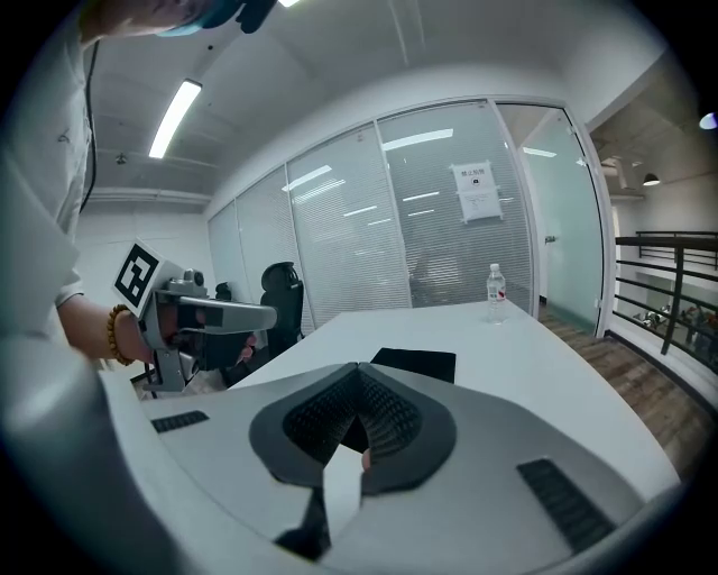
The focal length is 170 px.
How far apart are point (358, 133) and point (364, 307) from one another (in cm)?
165.9

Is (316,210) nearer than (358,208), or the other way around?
(358,208)

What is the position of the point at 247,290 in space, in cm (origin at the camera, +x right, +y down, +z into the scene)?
(-163.2, 11.6, 216.3)

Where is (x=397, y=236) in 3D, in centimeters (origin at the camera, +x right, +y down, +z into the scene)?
(30.3, -37.7, 134.3)

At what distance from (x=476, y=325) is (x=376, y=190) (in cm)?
125.9

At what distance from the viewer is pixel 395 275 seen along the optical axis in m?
1.406

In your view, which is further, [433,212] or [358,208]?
[358,208]

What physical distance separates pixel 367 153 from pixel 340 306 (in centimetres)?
145.6

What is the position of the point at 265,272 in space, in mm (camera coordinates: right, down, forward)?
(-538, -56, 877)

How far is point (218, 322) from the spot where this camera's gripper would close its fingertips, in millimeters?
128

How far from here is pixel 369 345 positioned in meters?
0.597

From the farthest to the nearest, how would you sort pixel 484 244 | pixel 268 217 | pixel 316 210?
pixel 268 217, pixel 316 210, pixel 484 244

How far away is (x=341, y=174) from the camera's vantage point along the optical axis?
1.413m

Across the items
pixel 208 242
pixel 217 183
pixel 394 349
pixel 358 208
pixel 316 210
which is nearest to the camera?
pixel 394 349

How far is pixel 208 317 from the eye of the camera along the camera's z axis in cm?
12.1

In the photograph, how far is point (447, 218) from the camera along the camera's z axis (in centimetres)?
118.1

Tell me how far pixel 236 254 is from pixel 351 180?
6.515 ft

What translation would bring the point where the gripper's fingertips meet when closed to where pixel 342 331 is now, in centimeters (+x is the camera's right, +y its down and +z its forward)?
(-7.8, 18.0, 66.5)

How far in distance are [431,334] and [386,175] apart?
1.296 meters

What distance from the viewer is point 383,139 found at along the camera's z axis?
4.014 feet

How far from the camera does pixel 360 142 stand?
4.246 feet

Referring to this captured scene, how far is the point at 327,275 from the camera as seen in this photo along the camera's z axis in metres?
1.643

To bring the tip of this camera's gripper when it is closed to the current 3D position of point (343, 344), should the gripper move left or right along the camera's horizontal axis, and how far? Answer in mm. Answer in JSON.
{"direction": "left", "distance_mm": 60}

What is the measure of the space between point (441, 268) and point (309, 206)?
1.379 m

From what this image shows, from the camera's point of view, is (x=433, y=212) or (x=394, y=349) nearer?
(x=394, y=349)

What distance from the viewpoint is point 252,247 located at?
6.499ft

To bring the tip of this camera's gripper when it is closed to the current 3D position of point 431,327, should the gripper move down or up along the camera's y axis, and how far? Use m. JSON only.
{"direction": "down", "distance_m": 0.130}
